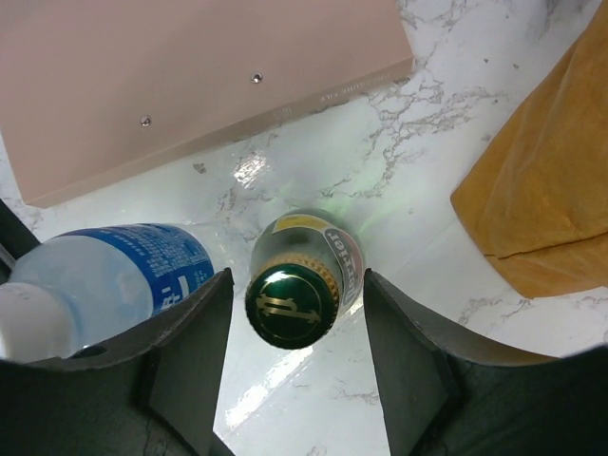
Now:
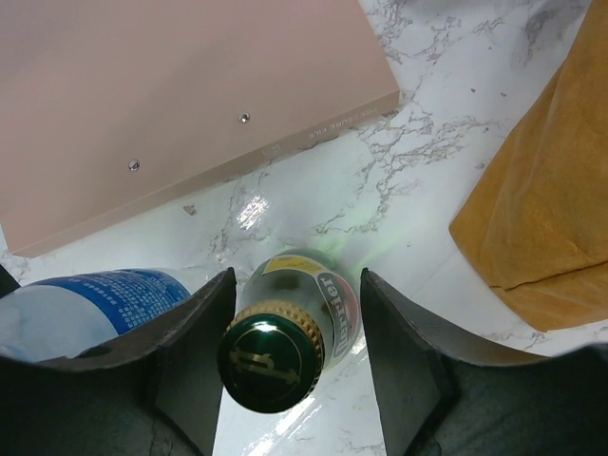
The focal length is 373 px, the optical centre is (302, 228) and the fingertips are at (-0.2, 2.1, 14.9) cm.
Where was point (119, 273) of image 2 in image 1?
[141, 227]
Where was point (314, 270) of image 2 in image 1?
[322, 226]
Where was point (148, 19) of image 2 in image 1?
out of view
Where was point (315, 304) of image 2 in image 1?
[327, 256]
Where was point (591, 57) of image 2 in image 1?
[606, 37]
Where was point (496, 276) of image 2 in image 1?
[491, 246]
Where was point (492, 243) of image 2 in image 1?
[491, 214]
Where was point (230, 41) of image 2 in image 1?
out of view
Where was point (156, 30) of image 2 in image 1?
out of view
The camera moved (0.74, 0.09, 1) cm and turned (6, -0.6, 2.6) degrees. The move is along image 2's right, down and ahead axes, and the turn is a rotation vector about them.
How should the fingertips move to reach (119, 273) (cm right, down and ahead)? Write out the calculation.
Same point in image 1: (141, 227)
Lens distortion: small
Corrected for the turn = (141, 227) rotated by (-6, 0.6, -2.6) degrees = (146, 273)
Disparity in x = 146 - 119 = 27 px
Pixels from centre = 146 - 302 = -156 px
Depth = (focal length * move right - pixels from centre * move ahead) / disparity = (373 * 0.74 - (-156) * 1) / 27 = (276.02 - (-156)) / 27 = 432.02 / 27 = 16.0 cm
Right of the camera = (x - centre x) * depth / focal length = (119 - 302) * 16.0 / 373 = -7.8 cm
Down from the camera = (y - centre y) * depth / focal length = (273 - 228) * 16.0 / 373 = 1.9 cm
From the fingertips = (right, down, depth) - fingertips = (-7.8, 1.9, 16.0) - (-0.2, 2.1, 14.9) = (-7.6, -0.2, 1.1) cm
Is that point where the fingertips would close? no
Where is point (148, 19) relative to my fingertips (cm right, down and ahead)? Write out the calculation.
Same point in image 1: out of view, so can't triangulate
Estimated depth: about 29.1 cm
Right of the camera: about -12.2 cm
Down from the camera: about -16.6 cm
From the fingertips = (right, down, depth) - fingertips = (-12.2, -16.6, 29.1) - (-0.2, 2.1, 14.9) = (-12.0, -18.7, 14.2) cm
Is that point where the fingertips would close? no
